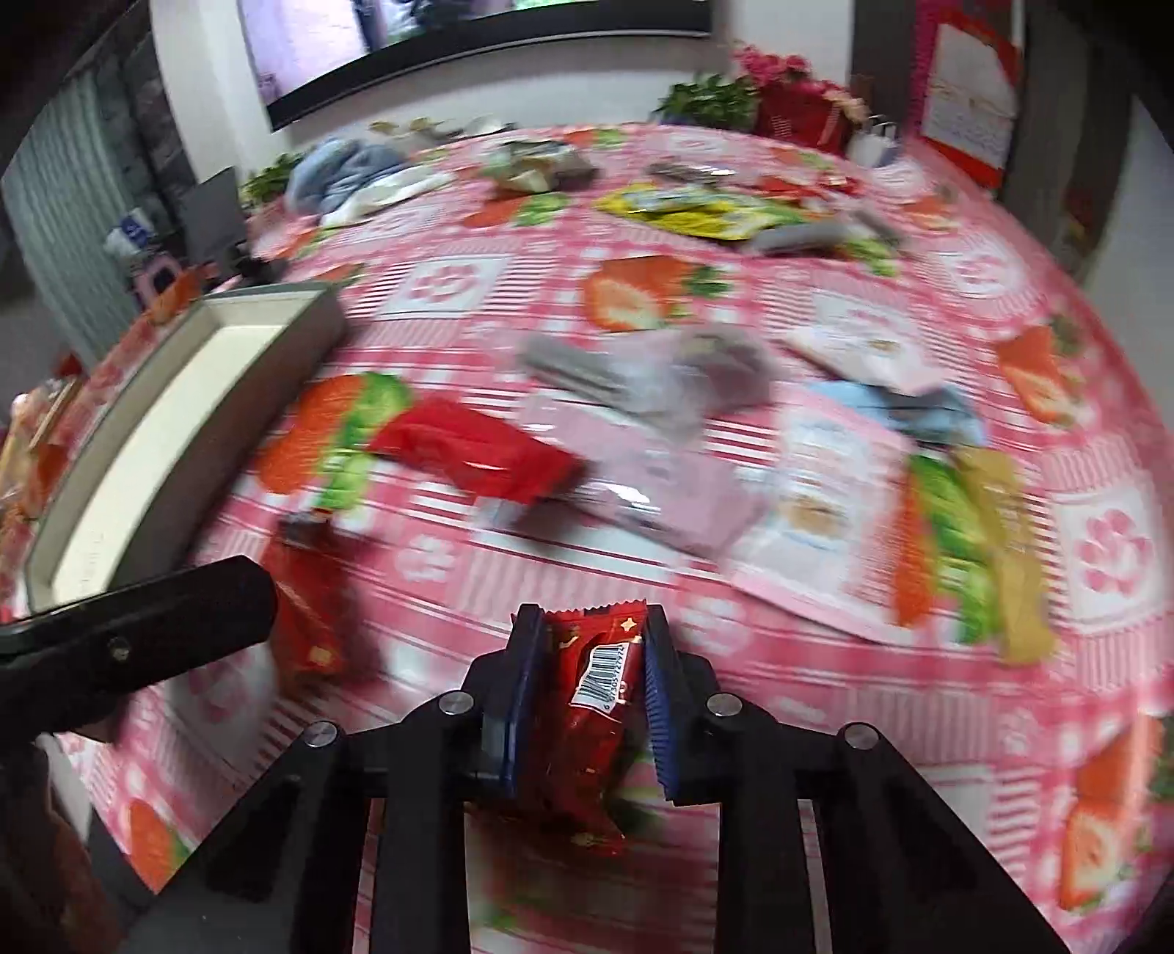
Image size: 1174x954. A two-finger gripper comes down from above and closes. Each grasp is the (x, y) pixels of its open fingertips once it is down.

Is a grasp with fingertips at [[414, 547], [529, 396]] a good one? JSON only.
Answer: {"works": true}

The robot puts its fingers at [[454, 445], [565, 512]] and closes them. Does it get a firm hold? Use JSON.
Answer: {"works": false, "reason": "finger_hits_object"}

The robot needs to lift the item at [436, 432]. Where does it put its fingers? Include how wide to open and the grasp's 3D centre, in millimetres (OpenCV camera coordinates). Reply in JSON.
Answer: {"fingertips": [[418, 506], [499, 410]], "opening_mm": 50, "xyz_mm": [-49, -17, 163]}

